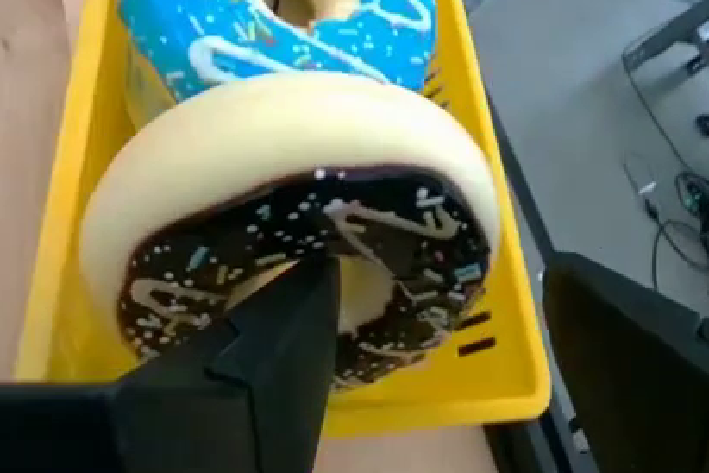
Which way along the image's horizontal axis does the yellow basket at <480, 380> need to go to meet the blue-frosted donut at <213, 38>? Reply with left or right.
left
If the gripper has to reach the blue-frosted donut at <213, 38>, which way should it move vertically in the image, up or down?
up
can you tell me if the blue-frosted donut at <213, 38> is down or up from the yellow basket at <480, 380> in the picture?
up
